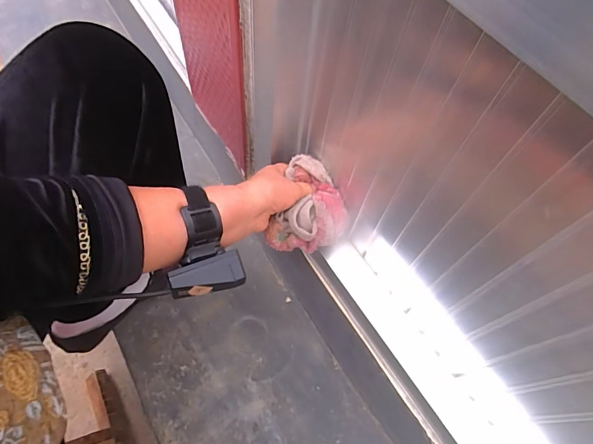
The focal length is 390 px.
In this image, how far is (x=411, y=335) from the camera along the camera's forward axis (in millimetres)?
468

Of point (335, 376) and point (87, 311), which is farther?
point (335, 376)

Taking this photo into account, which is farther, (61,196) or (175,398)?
(175,398)

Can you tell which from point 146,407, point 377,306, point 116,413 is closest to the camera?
point 377,306

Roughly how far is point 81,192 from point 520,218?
680 mm

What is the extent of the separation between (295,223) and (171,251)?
0.142 metres

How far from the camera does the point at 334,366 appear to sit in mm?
620

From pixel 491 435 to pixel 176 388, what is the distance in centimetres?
43.3

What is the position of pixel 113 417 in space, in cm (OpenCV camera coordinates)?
(-30.6, 32.7, 64.9)

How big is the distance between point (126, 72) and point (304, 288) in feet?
1.433

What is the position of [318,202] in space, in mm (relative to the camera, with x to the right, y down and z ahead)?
(26, -23, 467)

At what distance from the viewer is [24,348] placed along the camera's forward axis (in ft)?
1.034

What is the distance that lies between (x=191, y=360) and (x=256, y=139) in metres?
0.361

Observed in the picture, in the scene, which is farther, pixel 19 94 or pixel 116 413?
pixel 116 413

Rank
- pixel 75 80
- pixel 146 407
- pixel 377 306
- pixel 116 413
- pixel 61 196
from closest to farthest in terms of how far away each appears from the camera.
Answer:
pixel 61 196, pixel 75 80, pixel 377 306, pixel 146 407, pixel 116 413

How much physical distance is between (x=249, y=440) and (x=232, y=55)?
0.526 m

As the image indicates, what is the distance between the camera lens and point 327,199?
47.5 cm

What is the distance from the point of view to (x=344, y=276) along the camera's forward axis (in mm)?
511

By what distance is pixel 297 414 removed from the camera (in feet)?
1.926

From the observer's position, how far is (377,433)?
1.890ft

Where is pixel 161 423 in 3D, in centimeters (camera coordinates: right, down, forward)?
(-19.9, 29.8, 57.2)

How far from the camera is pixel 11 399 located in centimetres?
27.1

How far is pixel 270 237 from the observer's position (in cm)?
45.2
